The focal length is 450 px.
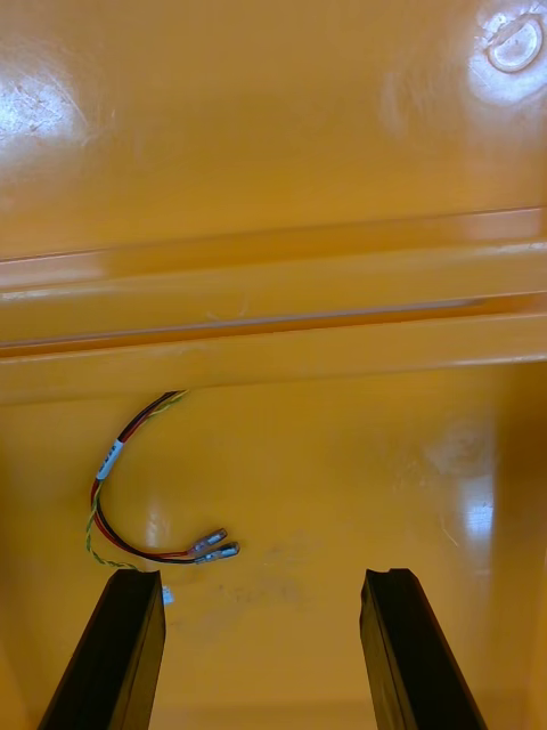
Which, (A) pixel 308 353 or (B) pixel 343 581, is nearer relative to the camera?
(A) pixel 308 353

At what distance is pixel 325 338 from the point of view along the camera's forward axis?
0.409 feet

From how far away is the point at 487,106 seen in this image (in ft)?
0.535

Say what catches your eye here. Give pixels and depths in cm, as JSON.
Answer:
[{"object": "yellow bin", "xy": [342, 479], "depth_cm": 21.4}]

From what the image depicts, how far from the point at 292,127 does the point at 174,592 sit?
228mm

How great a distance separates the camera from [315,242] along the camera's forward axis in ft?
0.572

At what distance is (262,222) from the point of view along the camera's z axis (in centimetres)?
17.7

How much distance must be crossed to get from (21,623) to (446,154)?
311 mm

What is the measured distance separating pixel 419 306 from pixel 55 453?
17.5 centimetres

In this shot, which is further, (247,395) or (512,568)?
(512,568)

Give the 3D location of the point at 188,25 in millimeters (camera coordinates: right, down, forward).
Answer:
(-26, -119, 156)

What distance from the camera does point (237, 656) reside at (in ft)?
0.825

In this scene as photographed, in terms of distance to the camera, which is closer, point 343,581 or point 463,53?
point 463,53

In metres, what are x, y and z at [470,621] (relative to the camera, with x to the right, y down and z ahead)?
(0.112, 0.139, 0.241)

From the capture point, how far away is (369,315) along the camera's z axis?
12.4 centimetres

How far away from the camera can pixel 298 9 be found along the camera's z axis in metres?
0.154

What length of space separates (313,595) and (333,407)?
10.9 centimetres

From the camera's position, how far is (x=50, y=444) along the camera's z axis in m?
0.209
